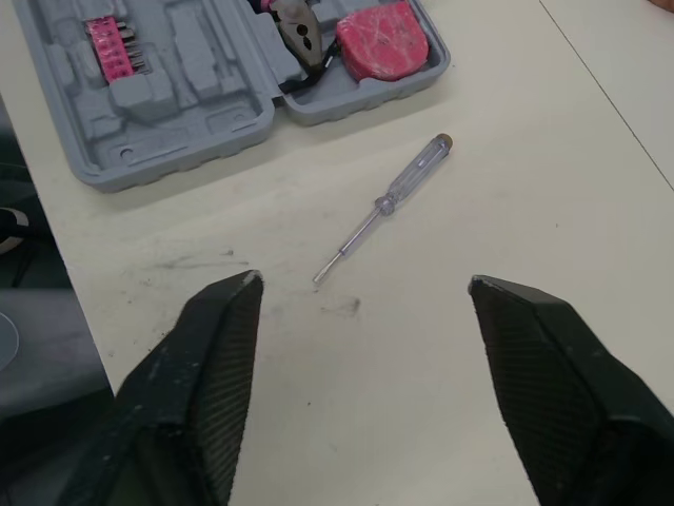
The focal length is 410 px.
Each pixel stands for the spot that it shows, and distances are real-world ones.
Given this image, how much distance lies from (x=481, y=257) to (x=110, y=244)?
0.223 meters

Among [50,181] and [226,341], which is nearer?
[226,341]

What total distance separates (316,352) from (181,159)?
0.132m

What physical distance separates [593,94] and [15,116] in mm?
413

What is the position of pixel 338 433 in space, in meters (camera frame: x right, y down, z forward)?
(0.000, 0.093, 0.211)

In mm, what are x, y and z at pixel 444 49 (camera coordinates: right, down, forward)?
(72, -139, 276)

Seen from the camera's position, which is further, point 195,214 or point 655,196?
point 655,196

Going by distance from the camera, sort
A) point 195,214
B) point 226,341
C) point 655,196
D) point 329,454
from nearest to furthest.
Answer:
point 226,341, point 329,454, point 195,214, point 655,196

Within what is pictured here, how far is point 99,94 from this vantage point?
231mm

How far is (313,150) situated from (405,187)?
0.064 metres

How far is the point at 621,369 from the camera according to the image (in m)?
0.064

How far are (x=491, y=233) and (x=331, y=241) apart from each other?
0.356ft

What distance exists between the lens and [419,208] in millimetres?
265

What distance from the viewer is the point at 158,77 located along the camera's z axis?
234 millimetres

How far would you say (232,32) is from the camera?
25.1cm

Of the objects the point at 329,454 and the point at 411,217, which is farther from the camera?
the point at 411,217

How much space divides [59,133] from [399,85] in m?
0.200

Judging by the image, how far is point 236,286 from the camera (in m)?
0.088

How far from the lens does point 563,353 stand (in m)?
0.065

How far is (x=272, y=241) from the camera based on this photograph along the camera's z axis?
0.778ft

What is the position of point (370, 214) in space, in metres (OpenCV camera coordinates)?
(0.020, -0.025, 0.256)

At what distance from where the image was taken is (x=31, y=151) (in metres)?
0.233

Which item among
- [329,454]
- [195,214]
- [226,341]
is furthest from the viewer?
[195,214]
